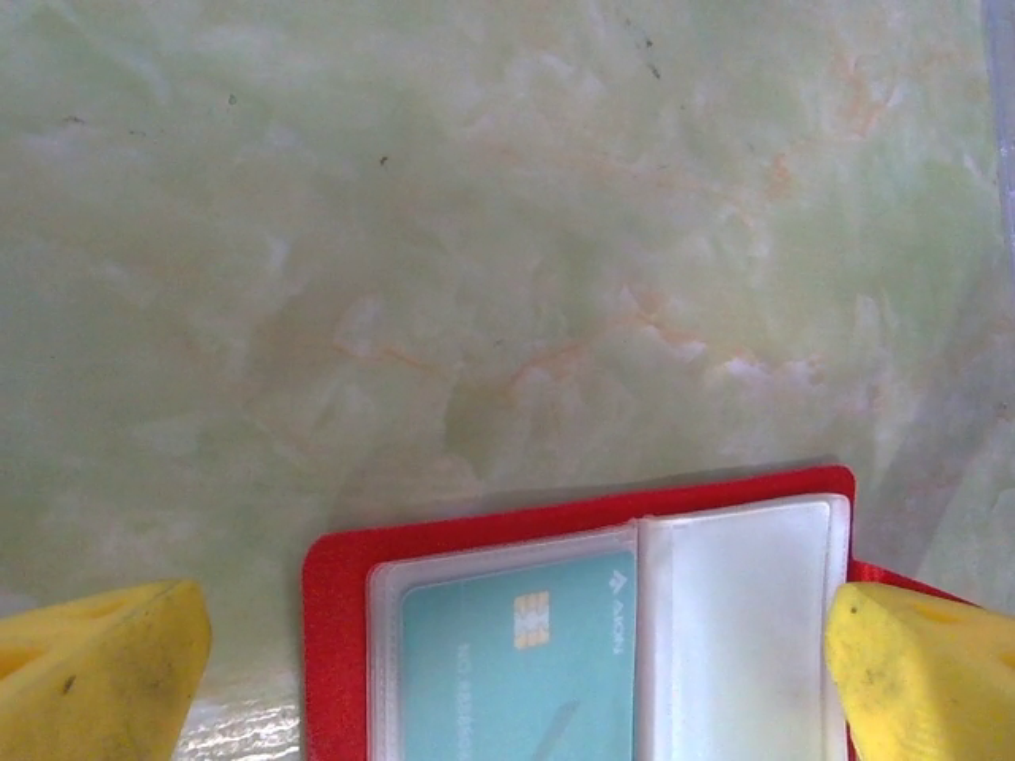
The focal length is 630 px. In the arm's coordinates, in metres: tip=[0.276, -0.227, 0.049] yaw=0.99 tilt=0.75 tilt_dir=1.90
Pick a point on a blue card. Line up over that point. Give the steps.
Blue card: pixel (516, 658)
Going straight down, the gripper lands at: (432, 537)
Gap right in the image ≈ 0.016 m
Gap up in the image ≈ -0.025 m
Image right, in the arm's axes = (cos(yaw), sin(yaw)) = (cos(0.99), sin(0.99)) = (0.549, 0.836)
Image up, in the arm's axes = (-sin(yaw), cos(yaw)) = (-0.836, 0.549)
Move = gap right × image right + gap up × image up = 0.016 × (0.549, 0.836) + (-0.025) × (-0.836, 0.549) = (0.030, 0.000) m
New position = tip + move = (0.276, -0.227) + (0.030, 0.000) = (0.306, -0.227) m
Length of the move = √(0.030² + 0.000²) = 0.030 m
Lined up before the move (within 0.02 m)? 0.030 ≥ 0.02, so no
